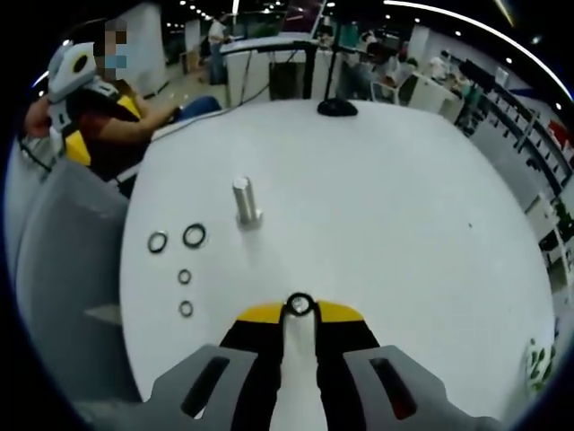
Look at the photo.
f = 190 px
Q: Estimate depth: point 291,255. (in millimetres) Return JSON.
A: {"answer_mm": 211}
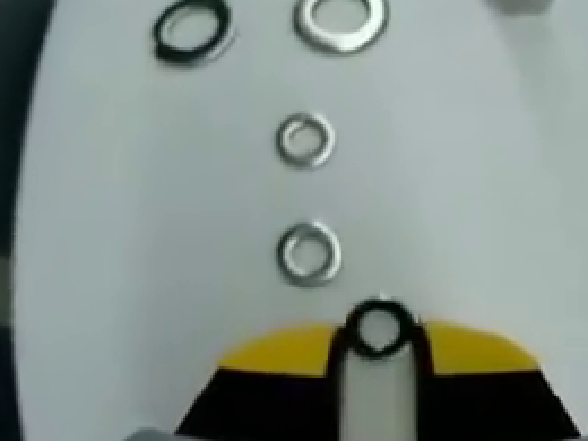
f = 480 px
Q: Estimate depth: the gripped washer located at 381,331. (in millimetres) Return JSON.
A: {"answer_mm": 132}
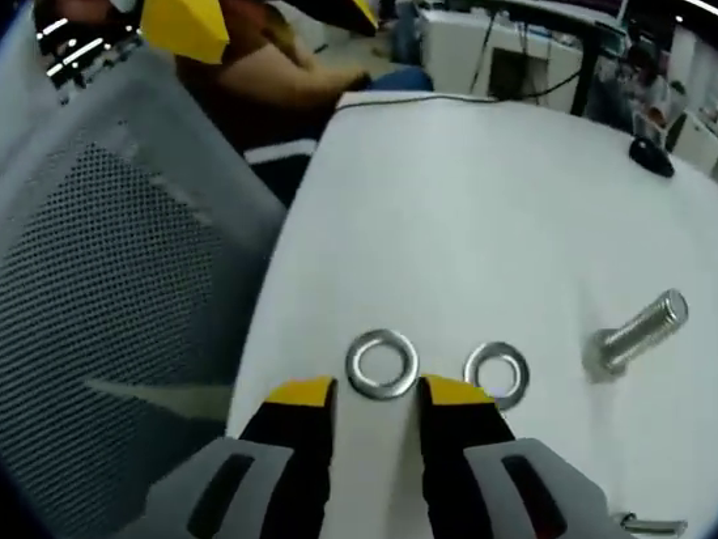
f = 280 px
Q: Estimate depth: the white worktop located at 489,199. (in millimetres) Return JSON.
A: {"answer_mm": 188}
